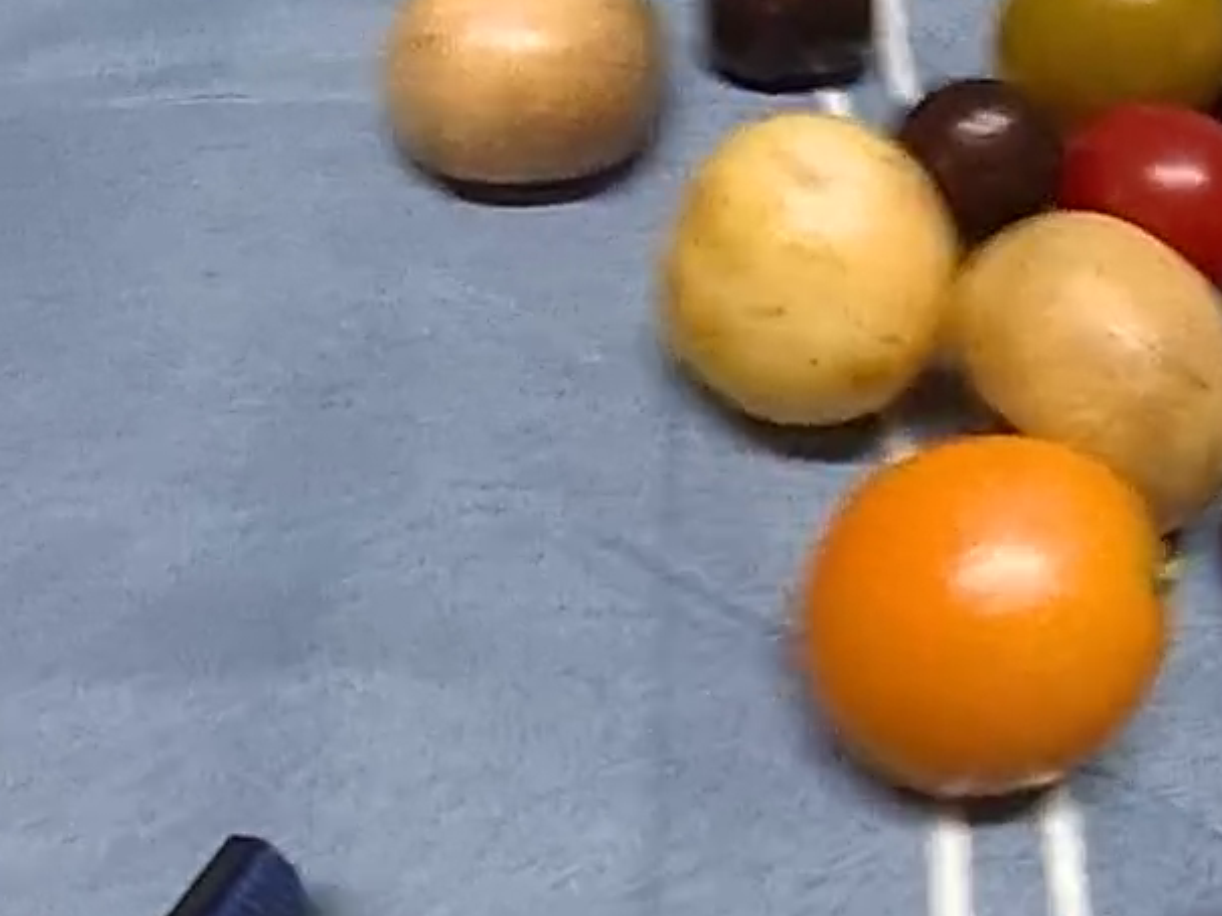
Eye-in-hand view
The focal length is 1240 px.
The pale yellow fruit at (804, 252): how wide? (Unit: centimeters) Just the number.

3.4

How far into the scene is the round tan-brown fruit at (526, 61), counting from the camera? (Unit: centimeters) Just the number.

17.2

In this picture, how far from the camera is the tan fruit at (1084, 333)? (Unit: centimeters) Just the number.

13.3

